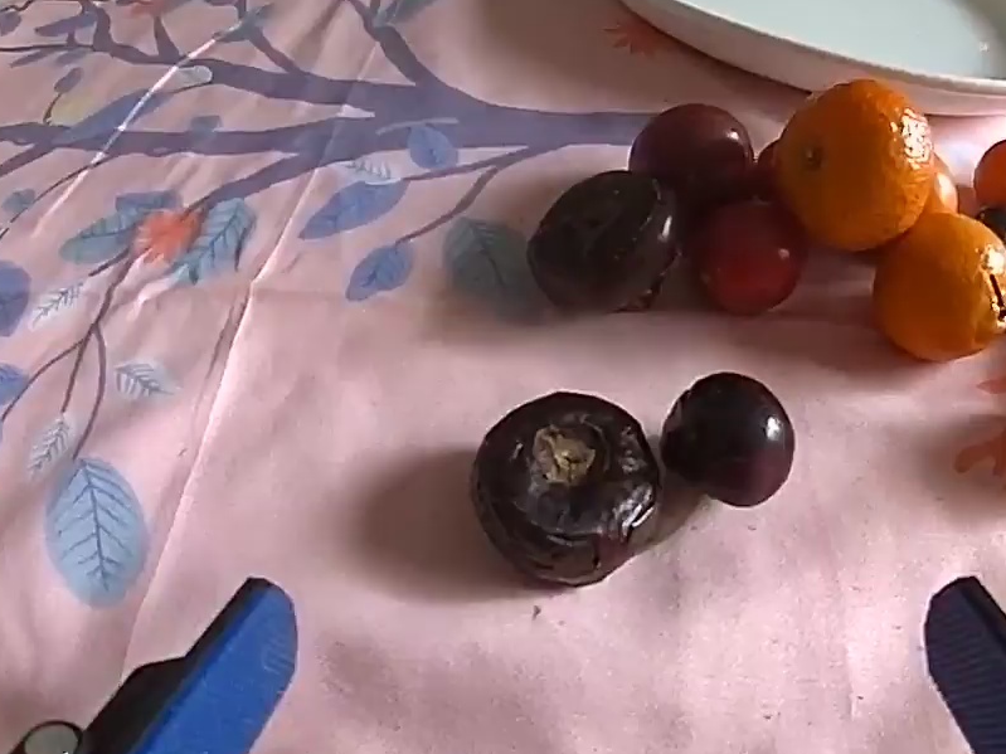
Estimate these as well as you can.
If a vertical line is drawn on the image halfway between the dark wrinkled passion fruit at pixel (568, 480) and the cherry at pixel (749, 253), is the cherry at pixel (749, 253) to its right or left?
right
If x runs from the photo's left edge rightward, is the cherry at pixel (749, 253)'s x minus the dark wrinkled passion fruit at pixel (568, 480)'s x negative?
no
